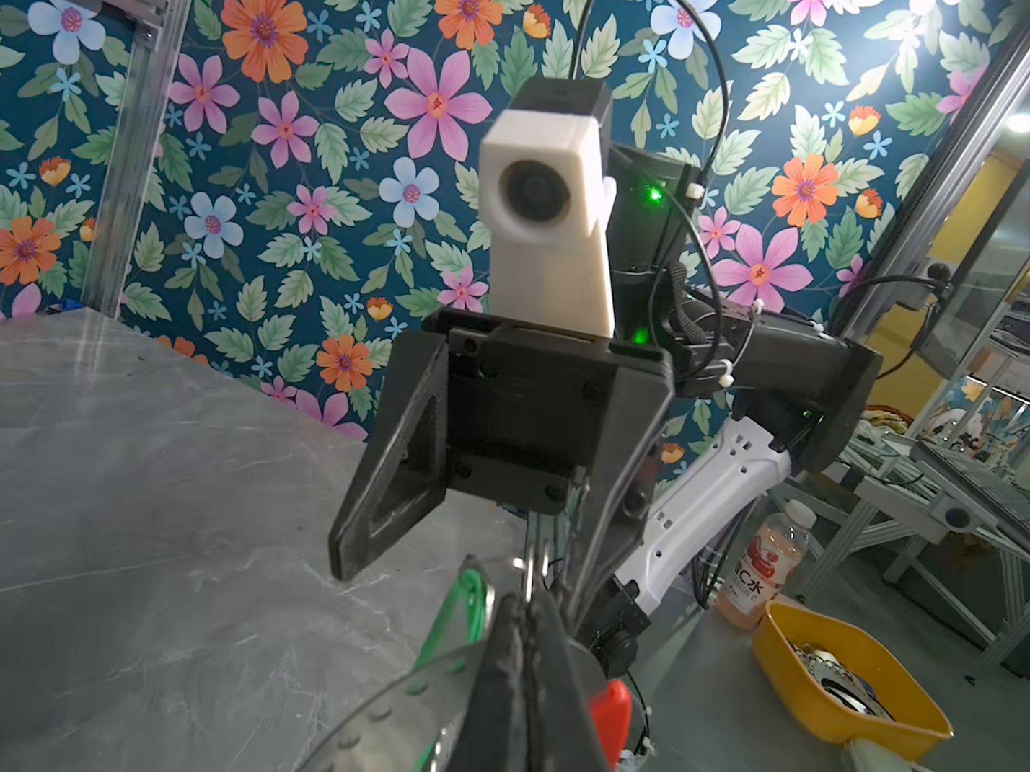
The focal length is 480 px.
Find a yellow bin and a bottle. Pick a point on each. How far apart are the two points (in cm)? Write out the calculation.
Yellow bin: at (921, 728), depth ~ 65.0 cm
Bottle: at (777, 548), depth ~ 70.1 cm
Difference in the image plane ~ 26.7 cm
Depth difference = 70.1 - 65.0 = 5.1 cm
Distance = sqrt(difference in the image plane**2 + depth difference**2) = sqrt(26.7**2 + 5.1**2) = 27.2 cm
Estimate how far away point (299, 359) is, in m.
0.762
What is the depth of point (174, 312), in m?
0.751
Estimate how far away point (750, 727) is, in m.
0.571
